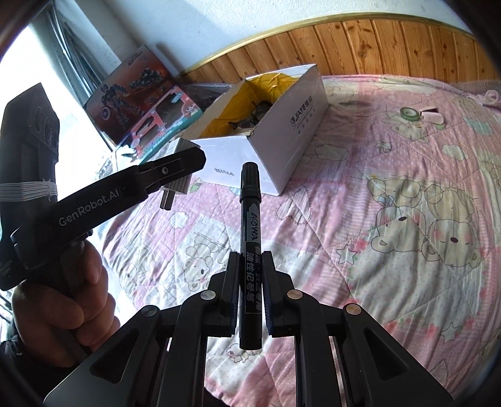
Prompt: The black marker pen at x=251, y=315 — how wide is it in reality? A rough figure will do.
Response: 12 mm

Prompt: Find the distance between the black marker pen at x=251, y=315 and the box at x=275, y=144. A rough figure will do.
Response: 237 mm

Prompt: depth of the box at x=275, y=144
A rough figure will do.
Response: 273 mm

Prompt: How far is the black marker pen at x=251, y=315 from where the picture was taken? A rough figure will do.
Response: 98 mm

